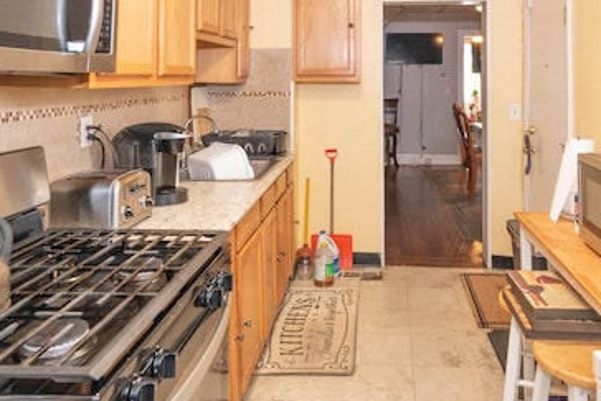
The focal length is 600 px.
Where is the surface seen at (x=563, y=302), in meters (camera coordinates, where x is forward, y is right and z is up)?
(1.71, 0.77, -0.30)

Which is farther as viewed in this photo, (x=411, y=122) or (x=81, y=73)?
(x=411, y=122)

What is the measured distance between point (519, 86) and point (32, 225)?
11.4 feet

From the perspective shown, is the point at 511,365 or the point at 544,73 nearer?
the point at 511,365

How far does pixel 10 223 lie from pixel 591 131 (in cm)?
264

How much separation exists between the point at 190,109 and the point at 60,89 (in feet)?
6.03

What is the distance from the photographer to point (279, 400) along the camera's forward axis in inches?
101

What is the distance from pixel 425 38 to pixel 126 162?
8134 millimetres

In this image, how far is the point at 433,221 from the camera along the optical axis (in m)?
6.06

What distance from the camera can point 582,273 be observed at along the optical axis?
153cm

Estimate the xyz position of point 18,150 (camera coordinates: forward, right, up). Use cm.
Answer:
(184, -83, 14)

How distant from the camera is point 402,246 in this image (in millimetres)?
5140

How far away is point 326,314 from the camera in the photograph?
11.6 ft

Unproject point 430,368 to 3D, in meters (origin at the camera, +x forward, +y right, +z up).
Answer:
(2.83, 0.62, -0.81)

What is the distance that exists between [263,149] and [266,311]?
1.20 metres

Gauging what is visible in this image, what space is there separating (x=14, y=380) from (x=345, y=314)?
275 cm

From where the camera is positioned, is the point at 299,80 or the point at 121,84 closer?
the point at 121,84

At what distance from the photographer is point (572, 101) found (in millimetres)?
3256

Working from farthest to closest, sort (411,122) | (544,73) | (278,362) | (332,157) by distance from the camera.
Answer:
(411,122) → (332,157) → (544,73) → (278,362)

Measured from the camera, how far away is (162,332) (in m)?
1.19

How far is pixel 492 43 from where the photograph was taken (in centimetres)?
424

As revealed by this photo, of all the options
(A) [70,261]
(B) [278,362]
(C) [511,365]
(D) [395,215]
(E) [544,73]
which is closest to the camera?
(A) [70,261]

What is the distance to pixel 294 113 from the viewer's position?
4.33 metres
